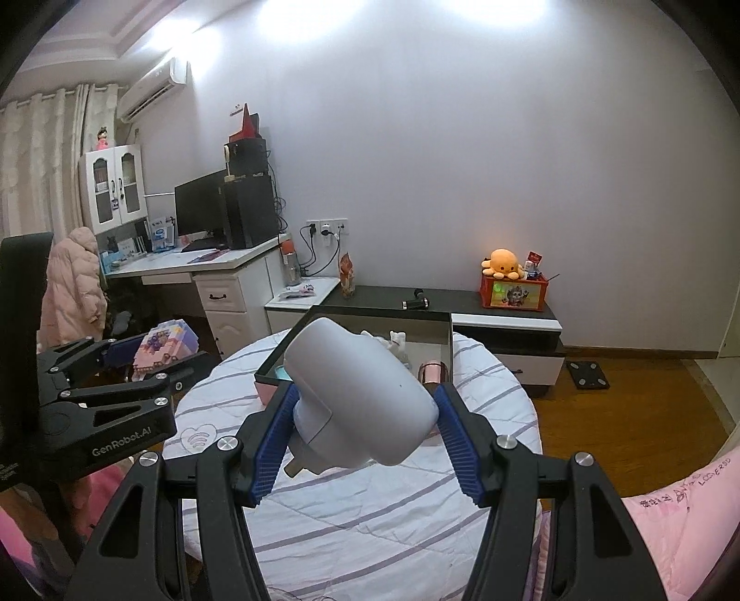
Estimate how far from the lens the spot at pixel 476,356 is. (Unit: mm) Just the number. 472
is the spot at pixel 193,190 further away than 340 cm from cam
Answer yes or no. no
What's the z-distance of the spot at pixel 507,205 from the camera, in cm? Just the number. 124.3
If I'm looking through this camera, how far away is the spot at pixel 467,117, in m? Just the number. 1.086
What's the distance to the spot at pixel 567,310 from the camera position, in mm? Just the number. 1382
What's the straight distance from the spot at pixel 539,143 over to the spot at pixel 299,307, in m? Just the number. 1.491
